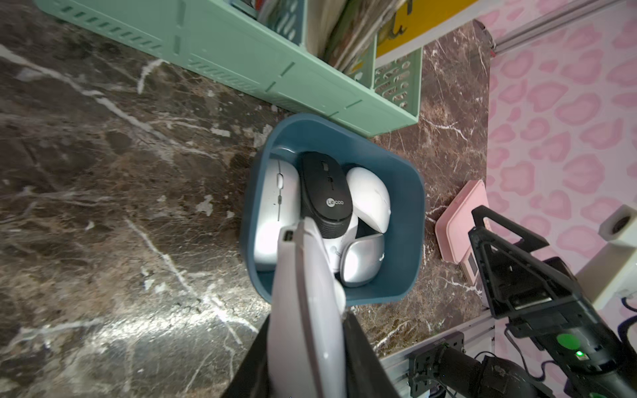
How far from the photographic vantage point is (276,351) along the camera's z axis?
0.217 feet

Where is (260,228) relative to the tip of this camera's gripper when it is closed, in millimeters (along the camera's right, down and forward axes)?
(-48, -24, 116)

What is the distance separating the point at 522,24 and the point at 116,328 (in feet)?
3.31

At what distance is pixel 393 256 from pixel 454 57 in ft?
1.56

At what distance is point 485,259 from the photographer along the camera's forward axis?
0.24m

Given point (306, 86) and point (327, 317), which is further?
point (306, 86)

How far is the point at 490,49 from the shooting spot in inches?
25.44

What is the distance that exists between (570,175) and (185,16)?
828 millimetres

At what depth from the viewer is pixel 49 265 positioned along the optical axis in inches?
6.14

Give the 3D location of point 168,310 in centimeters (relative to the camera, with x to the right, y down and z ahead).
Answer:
(-12.4, 9.2, 19.4)

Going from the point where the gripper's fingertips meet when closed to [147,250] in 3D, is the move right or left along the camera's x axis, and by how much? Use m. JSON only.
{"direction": "left", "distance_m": 0.136}

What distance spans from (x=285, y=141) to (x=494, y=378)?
474mm

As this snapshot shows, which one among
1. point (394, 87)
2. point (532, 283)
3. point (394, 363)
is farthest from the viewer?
point (394, 363)

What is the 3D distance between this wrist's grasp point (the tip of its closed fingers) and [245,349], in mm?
181

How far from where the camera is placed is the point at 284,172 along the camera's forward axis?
0.775 ft

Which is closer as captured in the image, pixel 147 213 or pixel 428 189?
pixel 147 213

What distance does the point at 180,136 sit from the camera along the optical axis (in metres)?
0.20

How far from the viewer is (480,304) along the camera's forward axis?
0.58 meters

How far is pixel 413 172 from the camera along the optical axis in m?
0.30

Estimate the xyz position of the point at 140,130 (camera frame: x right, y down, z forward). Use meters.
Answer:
(-0.142, -0.053, 0.185)

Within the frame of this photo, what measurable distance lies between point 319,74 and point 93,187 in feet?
0.65

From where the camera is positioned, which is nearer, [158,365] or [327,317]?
[327,317]

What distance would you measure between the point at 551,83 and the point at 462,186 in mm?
388

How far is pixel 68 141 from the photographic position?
0.532 ft

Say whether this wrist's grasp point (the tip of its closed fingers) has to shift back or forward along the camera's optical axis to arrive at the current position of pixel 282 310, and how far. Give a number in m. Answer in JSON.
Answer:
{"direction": "back", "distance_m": 0.026}

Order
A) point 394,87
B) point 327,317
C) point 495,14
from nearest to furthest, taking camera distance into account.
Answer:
point 327,317 < point 394,87 < point 495,14

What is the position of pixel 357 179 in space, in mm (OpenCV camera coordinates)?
(60, -23, 285)
